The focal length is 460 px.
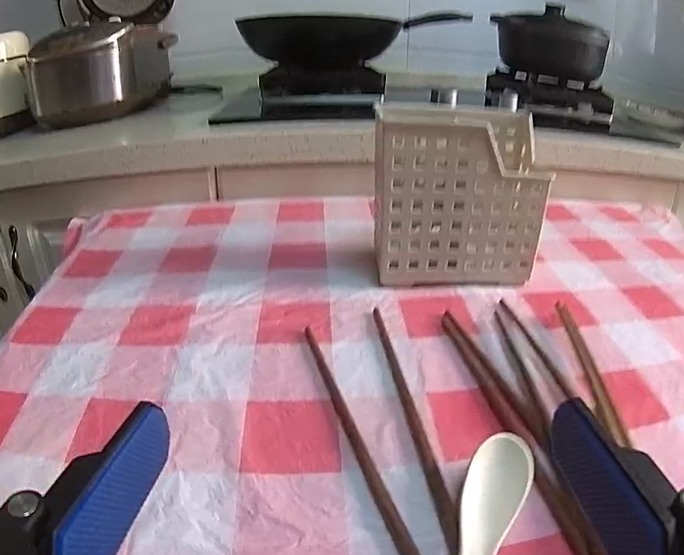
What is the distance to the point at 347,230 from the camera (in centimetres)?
51.5

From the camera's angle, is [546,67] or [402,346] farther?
[546,67]

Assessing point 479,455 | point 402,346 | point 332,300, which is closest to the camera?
point 479,455

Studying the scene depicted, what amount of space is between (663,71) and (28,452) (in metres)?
1.62

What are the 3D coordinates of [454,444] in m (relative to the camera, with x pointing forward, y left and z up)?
(0.250, -0.064, -0.097)

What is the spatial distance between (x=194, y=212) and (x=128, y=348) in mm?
275

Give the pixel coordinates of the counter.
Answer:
[288,146]

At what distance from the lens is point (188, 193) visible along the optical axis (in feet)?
1.93

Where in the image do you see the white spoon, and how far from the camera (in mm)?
(477, 548), 179 mm

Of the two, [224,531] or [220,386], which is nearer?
[224,531]

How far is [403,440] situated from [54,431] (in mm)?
222

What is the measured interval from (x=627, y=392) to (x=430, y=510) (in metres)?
0.17

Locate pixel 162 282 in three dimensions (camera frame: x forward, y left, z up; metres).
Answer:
(0.413, 0.168, -0.005)

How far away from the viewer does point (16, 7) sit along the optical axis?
868mm

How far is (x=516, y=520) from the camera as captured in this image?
20.1cm

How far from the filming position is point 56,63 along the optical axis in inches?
24.93

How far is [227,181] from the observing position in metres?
0.59

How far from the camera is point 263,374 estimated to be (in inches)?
12.01

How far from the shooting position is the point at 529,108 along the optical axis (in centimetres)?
75.6
